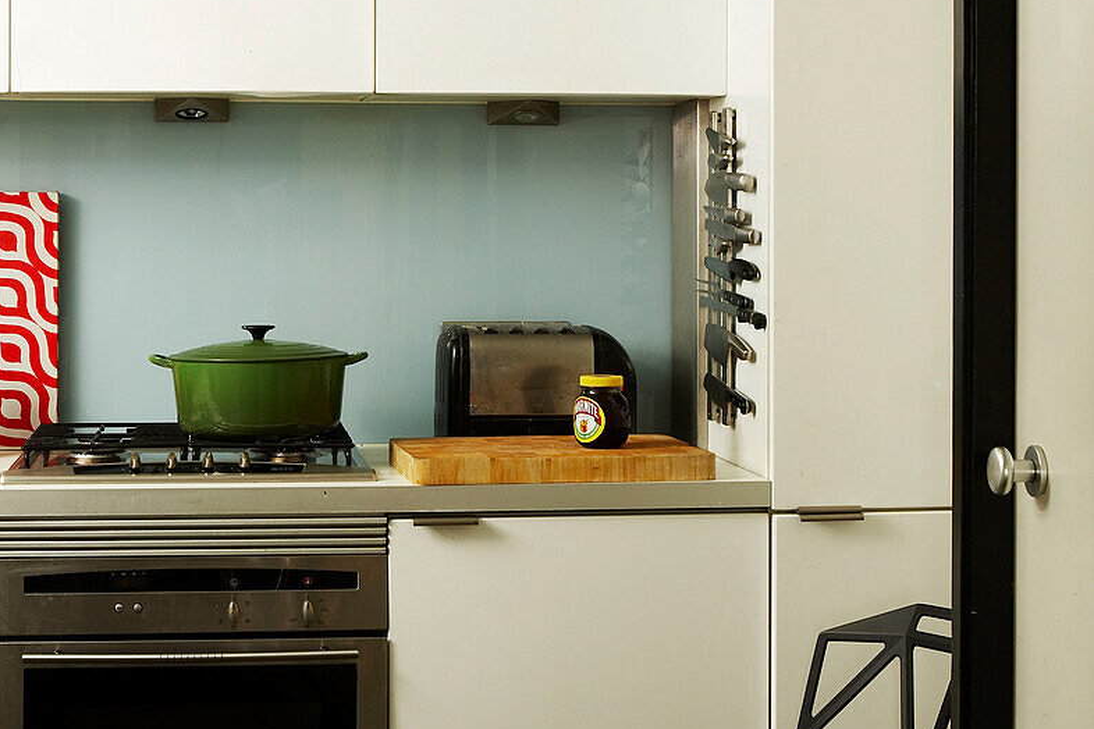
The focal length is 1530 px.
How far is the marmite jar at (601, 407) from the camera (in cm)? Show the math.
Opposite edges: (601, 374), (601, 449)
True span ≈ 12.4 cm
Apparent span = 449 - 374 = 75 px
Depth = focal length × true span / apparent span = 1530 × 12.4 / 75 = 253.0 cm
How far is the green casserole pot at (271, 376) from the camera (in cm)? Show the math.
Opposite edges: (151, 355), (365, 359)
True span ≈ 36.1 cm
Apparent span = √((365 - 151)² + (359 - 355)²) = 214 px
Depth = focal length × true span / apparent span = 1530 × 36.1 / 214 = 258.1 cm
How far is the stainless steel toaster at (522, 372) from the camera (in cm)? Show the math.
Opposite edges: (435, 379), (635, 379)
True span ≈ 36.3 cm
Apparent span = 635 - 435 = 200 px
Depth = focal length × true span / apparent span = 1530 × 36.3 / 200 = 277.7 cm
